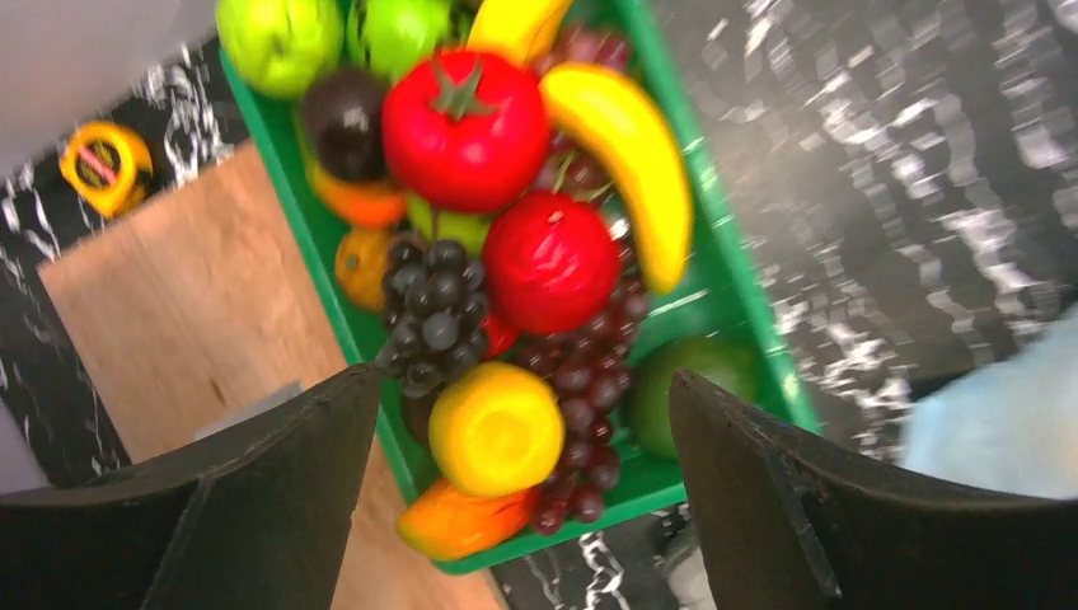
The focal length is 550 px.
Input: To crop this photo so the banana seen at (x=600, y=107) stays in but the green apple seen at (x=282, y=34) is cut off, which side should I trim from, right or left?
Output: left
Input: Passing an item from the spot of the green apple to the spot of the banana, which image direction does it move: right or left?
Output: right
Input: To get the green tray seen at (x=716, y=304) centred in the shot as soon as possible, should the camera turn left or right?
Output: right
